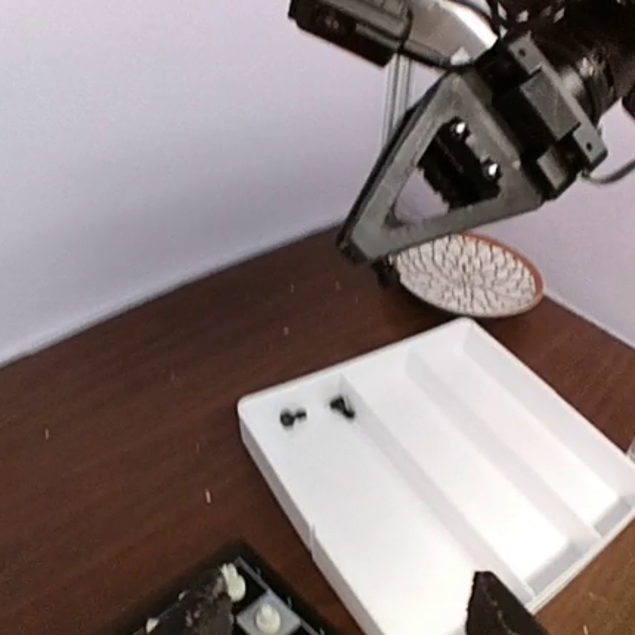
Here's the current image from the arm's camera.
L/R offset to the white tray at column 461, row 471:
98 mm to the right
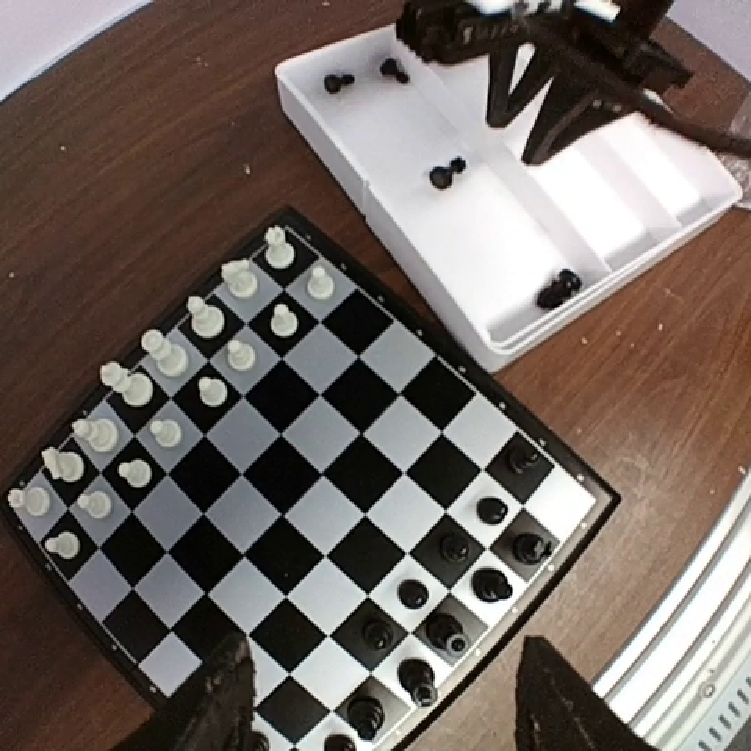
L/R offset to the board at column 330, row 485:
30 mm to the left
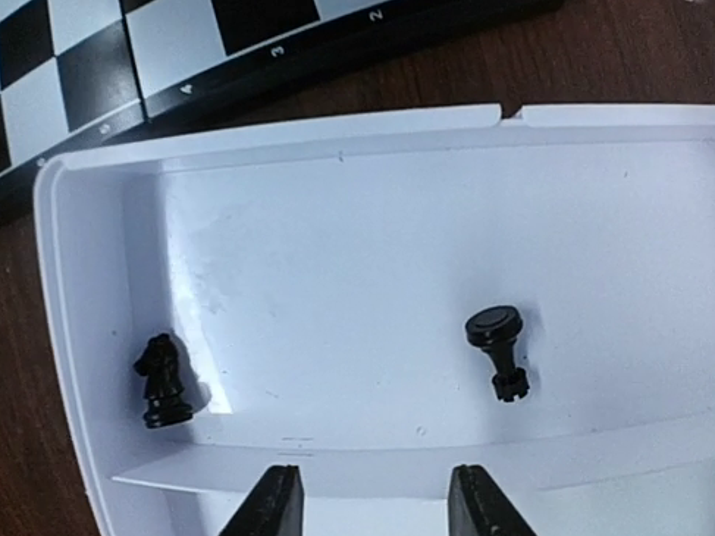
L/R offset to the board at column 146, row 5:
77 mm to the left
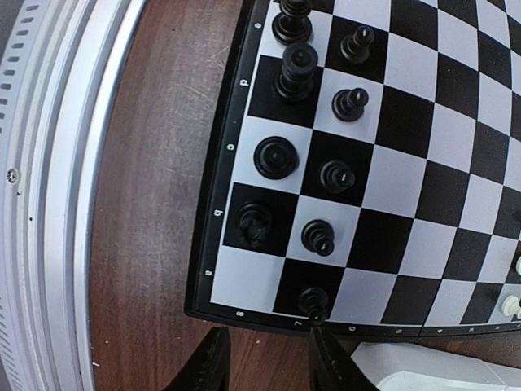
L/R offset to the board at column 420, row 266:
84 mm to the right
